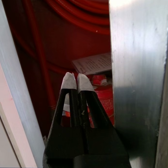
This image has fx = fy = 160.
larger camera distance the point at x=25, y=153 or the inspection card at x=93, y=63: the point at x=25, y=153
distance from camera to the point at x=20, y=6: 38 cm
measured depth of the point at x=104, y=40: 53 cm
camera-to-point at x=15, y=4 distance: 38 cm
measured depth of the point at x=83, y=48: 52 cm
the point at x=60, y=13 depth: 41 cm
